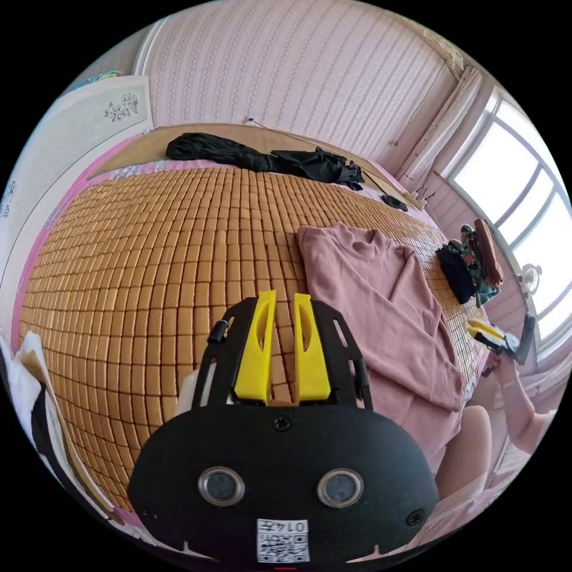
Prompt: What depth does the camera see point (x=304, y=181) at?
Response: approximately 0.573 metres

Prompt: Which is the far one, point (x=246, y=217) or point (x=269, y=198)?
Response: point (x=269, y=198)

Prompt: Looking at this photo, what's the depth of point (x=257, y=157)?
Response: approximately 0.514 metres

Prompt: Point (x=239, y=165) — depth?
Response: approximately 0.505 metres

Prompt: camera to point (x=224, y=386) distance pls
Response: approximately 0.060 metres

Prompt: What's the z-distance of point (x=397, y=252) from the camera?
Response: approximately 0.480 metres

